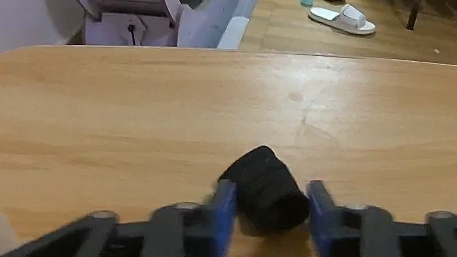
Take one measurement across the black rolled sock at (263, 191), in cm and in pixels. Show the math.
True span ≈ 3.8 cm
Edges: (241, 156), (289, 230)
Apparent span = √((289 - 241)² + (230 - 156)²) = 88 px
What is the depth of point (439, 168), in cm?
19.8
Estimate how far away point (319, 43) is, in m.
1.34
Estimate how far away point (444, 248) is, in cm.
7.3
